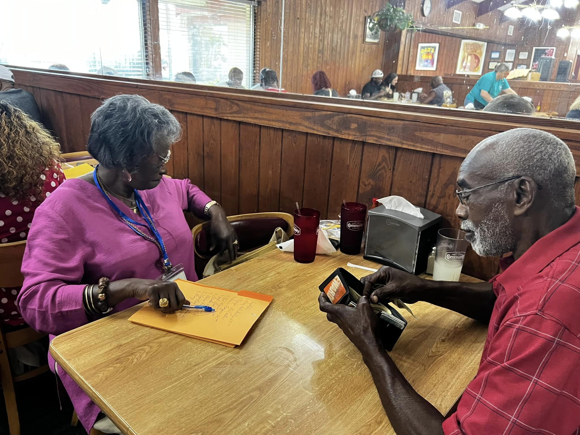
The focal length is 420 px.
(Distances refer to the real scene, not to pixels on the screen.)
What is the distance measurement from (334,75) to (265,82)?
58.5 inches

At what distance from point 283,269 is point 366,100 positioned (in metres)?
0.86

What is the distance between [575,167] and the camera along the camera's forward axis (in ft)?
4.05

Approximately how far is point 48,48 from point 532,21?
4474 millimetres

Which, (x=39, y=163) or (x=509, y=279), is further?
(x=39, y=163)

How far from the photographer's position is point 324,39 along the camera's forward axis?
413cm

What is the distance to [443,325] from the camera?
1.20 metres

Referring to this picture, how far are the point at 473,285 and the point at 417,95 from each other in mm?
1107

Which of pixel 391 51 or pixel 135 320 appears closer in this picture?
pixel 135 320

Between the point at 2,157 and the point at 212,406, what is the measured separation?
1.36 metres

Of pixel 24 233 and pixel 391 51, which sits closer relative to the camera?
pixel 24 233

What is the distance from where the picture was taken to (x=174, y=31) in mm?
3457

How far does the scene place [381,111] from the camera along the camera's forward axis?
1.68m

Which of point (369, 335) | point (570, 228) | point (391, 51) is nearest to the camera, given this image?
point (570, 228)

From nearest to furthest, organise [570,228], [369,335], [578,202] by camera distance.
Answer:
[570,228] → [369,335] → [578,202]

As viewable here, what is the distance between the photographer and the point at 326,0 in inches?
143

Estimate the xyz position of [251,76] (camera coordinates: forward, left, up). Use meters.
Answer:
(2.69, 0.25, 0.91)

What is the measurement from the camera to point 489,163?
3.10ft

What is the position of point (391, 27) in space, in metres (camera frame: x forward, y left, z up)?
(2.76, -0.67, 1.26)

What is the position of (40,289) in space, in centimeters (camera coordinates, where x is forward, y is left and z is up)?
(115, 69, -20)

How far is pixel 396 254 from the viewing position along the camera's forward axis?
152 cm

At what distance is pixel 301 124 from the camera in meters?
1.97

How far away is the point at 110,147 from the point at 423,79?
187 centimetres
